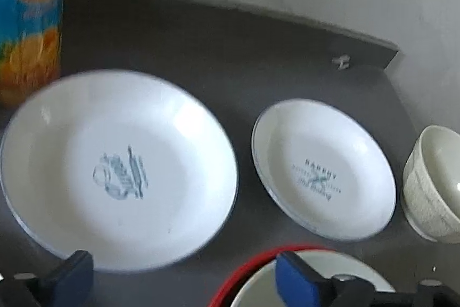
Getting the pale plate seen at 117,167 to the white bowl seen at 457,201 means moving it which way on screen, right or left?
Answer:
Right
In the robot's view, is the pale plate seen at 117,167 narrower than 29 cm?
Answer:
Yes
